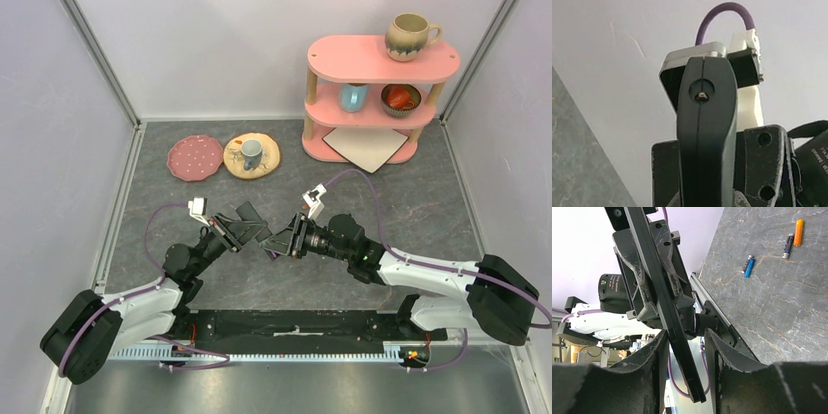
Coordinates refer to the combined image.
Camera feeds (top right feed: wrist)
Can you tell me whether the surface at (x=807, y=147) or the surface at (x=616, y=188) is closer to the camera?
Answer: surface at (x=807, y=147)
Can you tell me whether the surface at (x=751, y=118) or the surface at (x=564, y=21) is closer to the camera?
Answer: surface at (x=751, y=118)
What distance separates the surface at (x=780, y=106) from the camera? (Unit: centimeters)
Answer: 79.9
